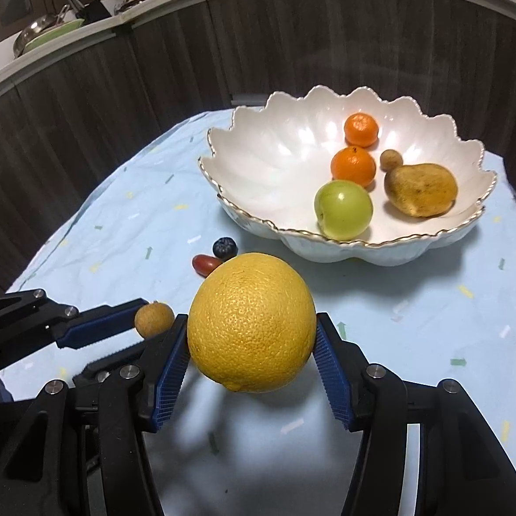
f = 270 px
To get to the green apple, does the large yellow citrus need to travel up or down in the frame?
Answer: Up
Does the large yellow citrus appear to the left or to the right of the small nut-like fruit at x=153, y=318 in the frame?
Answer: Right
Does the large yellow citrus measure narrower than 3 centimetres? (Y/N)
Answer: N
To bring the large yellow citrus to the green apple, should the robot move it toward the left or the right side of the image?
Answer: Right
To reach the green apple, which is stationary, would the white scalloped bowl at x=268, y=166 move closer to the camera or farther from the camera?
Answer: Closer
Taking the white scalloped bowl at x=268, y=166 as reference, does the small nut-like fruit at x=153, y=318 lie to the right or left of it in the picture?
Answer: Left
So to get the white scalloped bowl at x=268, y=166 to the large yellow citrus, are we moving it closer to the camera or farther from the camera?
Answer: Closer
Imagine the robot picked up the small nut-like fruit at x=153, y=318 and placed it at the white scalloped bowl at x=268, y=166. Would it have moved the object closer to the camera or farther from the camera?
Answer: Farther
